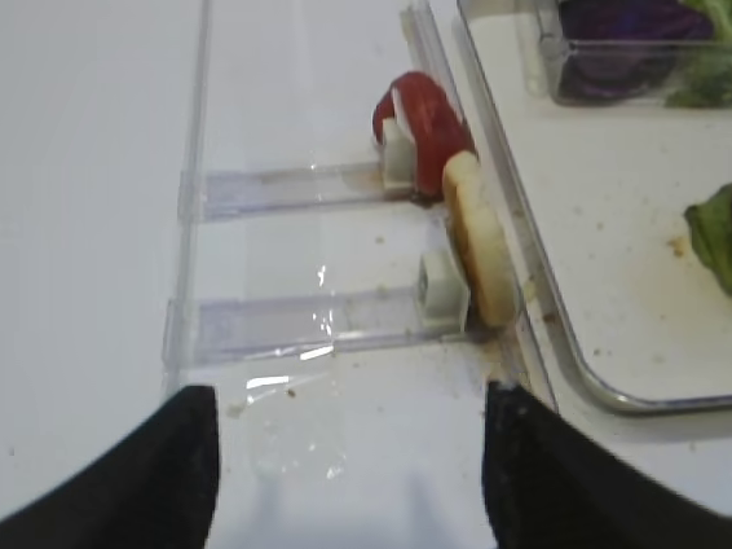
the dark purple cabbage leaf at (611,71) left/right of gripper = Right.
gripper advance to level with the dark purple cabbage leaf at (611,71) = 34.0 cm.
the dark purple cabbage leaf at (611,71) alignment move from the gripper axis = Right by 17.7 cm, up by 4.5 cm.
